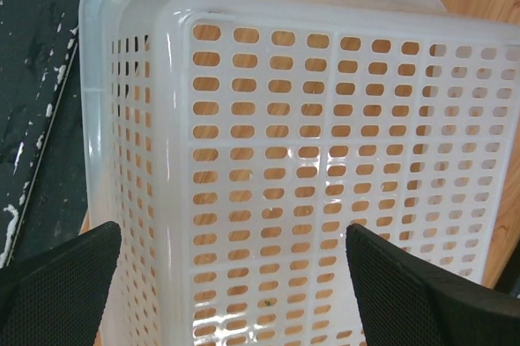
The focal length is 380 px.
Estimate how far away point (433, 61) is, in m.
0.178
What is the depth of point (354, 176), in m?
0.184
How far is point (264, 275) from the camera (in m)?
0.183
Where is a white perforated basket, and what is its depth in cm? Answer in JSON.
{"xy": [303, 104], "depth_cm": 16.5}
